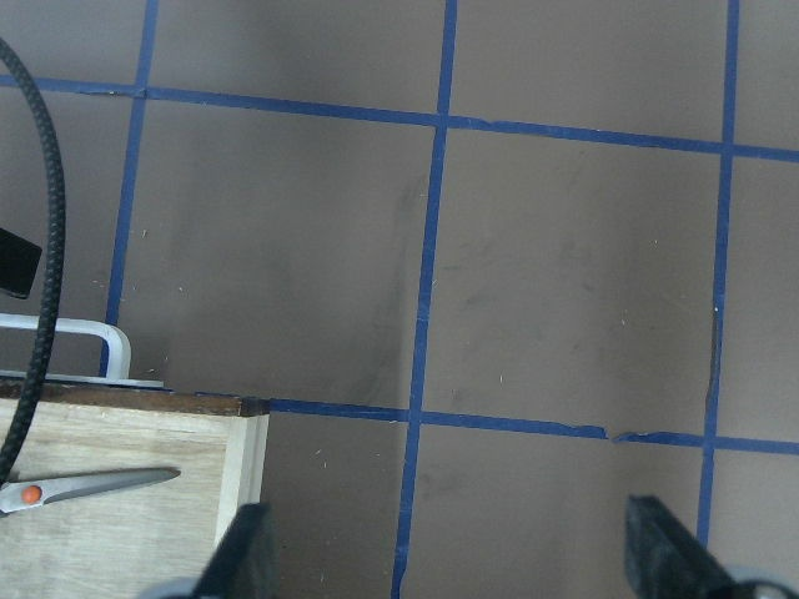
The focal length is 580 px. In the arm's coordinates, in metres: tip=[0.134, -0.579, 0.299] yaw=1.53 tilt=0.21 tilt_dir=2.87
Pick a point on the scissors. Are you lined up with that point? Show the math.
Scissors: pixel (31, 493)
Where the gripper would land: (403, 413)
Gap right in the image: about -0.218 m
Gap up in the image: about -0.030 m
Image right, in the arm's axes = (cos(yaw), sin(yaw)) = (cos(1.53), sin(1.53)) = (0.041, 0.999)
Image up, in the arm's axes = (-sin(yaw), cos(yaw)) = (-0.999, 0.041)
Move = gap right * image right + gap up * image up = -0.218 * (0.041, 0.999) + (-0.030) * (-0.999, 0.041) = (0.021, -0.219) m
Goal = tip + move = (0.134, -0.579) + (0.021, -0.219) = (0.155, -0.798) m
Length of the move = sqrt(0.021^2 + (-0.219)^2) = 0.220 m
Lined up (within 0.02 m)? 0.220 >= 0.02, so no
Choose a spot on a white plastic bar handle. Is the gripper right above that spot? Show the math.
White plastic bar handle: pixel (117, 342)
Where the gripper would land: (403, 413)
Gap right in the image: about -0.159 m
Gap up in the image: about 0.055 m
Image right, in the arm's axes = (cos(yaw), sin(yaw)) = (cos(1.53), sin(1.53)) = (0.041, 0.999)
Image up, in the arm's axes = (-sin(yaw), cos(yaw)) = (-0.999, 0.041)
Move = gap right * image right + gap up * image up = -0.159 * (0.041, 0.999) + 0.055 * (-0.999, 0.041) = (-0.061, -0.157) m
Goal = tip + move = (0.134, -0.579) + (-0.061, -0.157) = (0.073, -0.736) m
Length of the move = sqrt((-0.061)^2 + (-0.157)^2) = 0.168 m
Lined up (within 0.02 m)? 0.168 >= 0.02, so no
